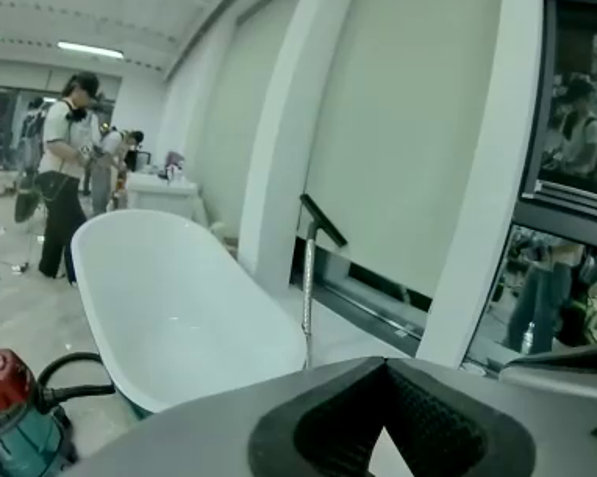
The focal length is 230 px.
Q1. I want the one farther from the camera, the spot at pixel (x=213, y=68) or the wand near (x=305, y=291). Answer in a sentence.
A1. Looking at the spot at pixel (x=213, y=68) and the wand near (x=305, y=291), the one further back is the spot at pixel (x=213, y=68).

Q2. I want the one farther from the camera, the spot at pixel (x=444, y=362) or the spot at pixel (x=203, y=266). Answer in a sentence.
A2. Looking at the spot at pixel (x=444, y=362) and the spot at pixel (x=203, y=266), the one further back is the spot at pixel (x=203, y=266).

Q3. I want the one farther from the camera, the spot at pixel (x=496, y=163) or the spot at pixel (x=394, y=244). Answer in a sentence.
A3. Looking at the spot at pixel (x=496, y=163) and the spot at pixel (x=394, y=244), the one further back is the spot at pixel (x=394, y=244).

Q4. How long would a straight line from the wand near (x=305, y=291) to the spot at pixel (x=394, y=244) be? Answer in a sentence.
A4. Going straight from the wand near (x=305, y=291) to the spot at pixel (x=394, y=244) covers 34.5 cm.

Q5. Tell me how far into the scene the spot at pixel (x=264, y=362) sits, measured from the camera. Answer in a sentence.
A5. Judging by eye, the spot at pixel (x=264, y=362) is 76.0 cm from the camera.

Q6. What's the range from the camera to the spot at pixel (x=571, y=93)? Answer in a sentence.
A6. The spot at pixel (x=571, y=93) appears at a camera distance of 31.8 cm.

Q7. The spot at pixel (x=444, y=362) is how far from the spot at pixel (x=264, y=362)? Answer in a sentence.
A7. Measured in 3D, the distance from the spot at pixel (x=264, y=362) to the spot at pixel (x=444, y=362) is 57.1 cm.

